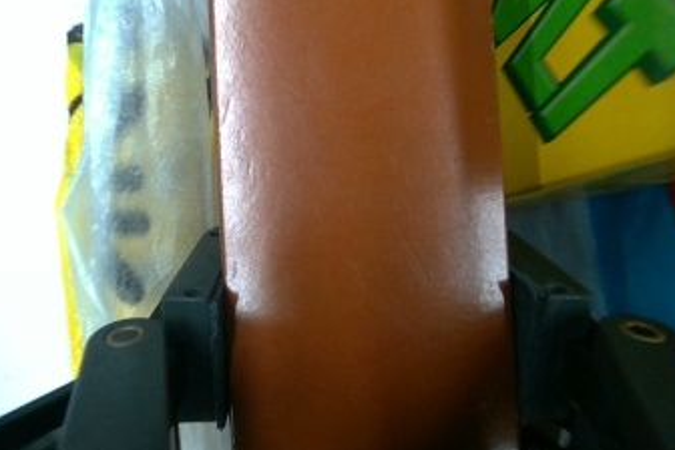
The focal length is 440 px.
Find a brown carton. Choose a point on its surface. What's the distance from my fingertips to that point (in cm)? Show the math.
Where the fingertips would meet: pixel (351, 249), depth ≈ 11.2 cm
Brown carton: pixel (358, 223), depth ≈ 6.9 cm
Forward = object depth − fingertip depth = 6.9 − 11.2 = -4.3 cm
Right of the fingertips ≈ -0.2 cm
Down from the fingertips ≈ -0.6 cm
Distance = √(forward² + right² + down²) = √((-4.3)² + (-0.2)² + (-0.6)²) = 4.3 cm
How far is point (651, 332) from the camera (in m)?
0.062
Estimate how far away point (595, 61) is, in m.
0.068
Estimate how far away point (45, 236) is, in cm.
12.7
